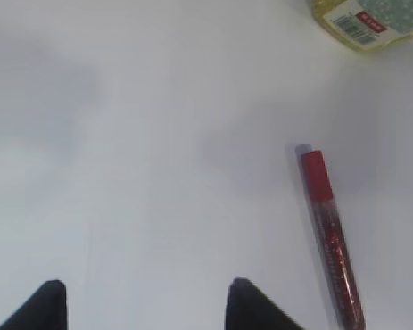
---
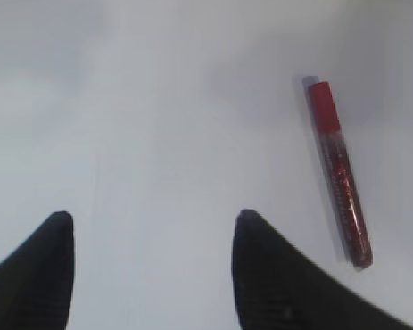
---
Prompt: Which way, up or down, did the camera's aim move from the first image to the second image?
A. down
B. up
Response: A

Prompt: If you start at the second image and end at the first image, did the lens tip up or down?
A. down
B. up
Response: B

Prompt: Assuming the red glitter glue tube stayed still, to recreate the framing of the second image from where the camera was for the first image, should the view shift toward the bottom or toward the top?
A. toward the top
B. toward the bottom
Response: B

